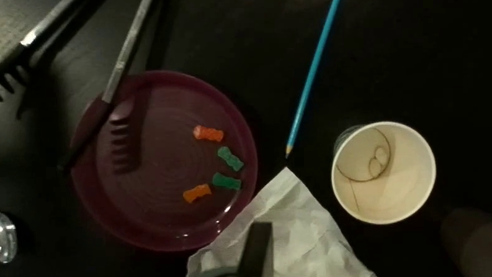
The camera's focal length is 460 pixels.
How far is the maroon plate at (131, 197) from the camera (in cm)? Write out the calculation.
Actual size ≈ 18.6 cm
Opposite edges: (128, 242), (216, 89)
Size in the image = √((216 − 128)² + (242 − 89)²) = 177 px
Distance from the camera = focal length × actual size / size in the image = 460 × 18.6 / 177 = 48.3 cm
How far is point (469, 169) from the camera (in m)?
0.51
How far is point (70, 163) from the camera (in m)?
0.42
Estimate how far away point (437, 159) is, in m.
0.50
